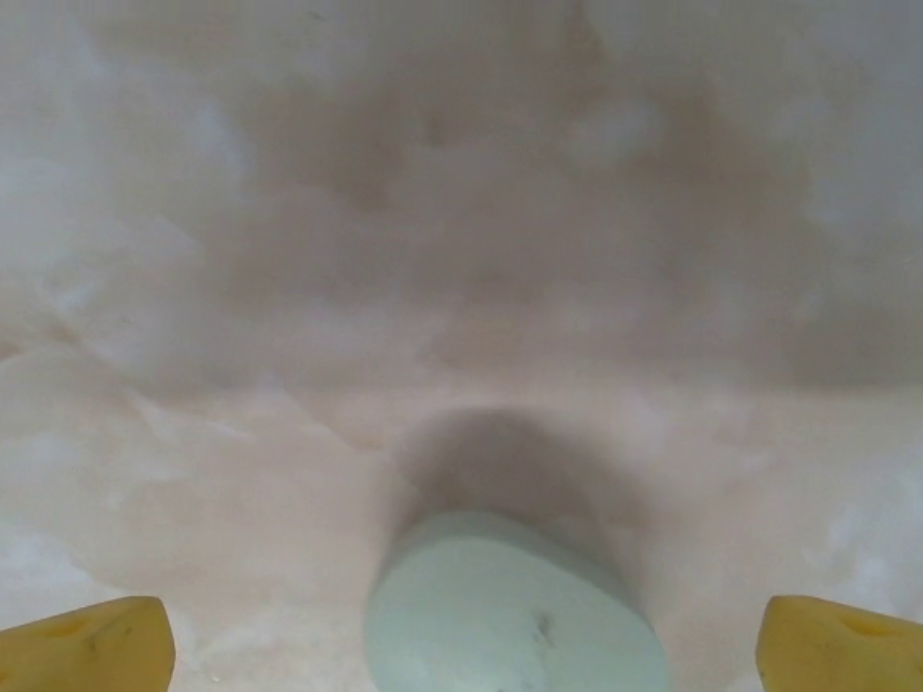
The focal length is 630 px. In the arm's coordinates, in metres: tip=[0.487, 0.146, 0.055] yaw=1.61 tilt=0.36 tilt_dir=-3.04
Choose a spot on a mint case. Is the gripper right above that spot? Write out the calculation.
Mint case: pixel (514, 640)
Where the gripper would land: (468, 582)
Offset right in the image ≈ 0.008 m
Offset up in the image ≈ -0.011 m
Image right, in the arm's axes = (cos(yaw), sin(yaw)) = (cos(1.61), sin(1.61)) = (-0.039, 0.999)
Image up, in the arm's axes = (-sin(yaw), cos(yaw)) = (-0.999, -0.039)
Move = offset right * image right + offset up * image up = 0.008 * (-0.039, 0.999) + (-0.011) * (-0.999, -0.039) = (0.011, 0.008) m
New position = tip + move = (0.487, 0.146) + (0.011, 0.008) = (0.498, 0.154) m
Length of the move = sqrt(0.011^2 + 0.008^2) = 0.014 m
Lined up (within 0.02 m)? 0.014 < 0.02, so yes
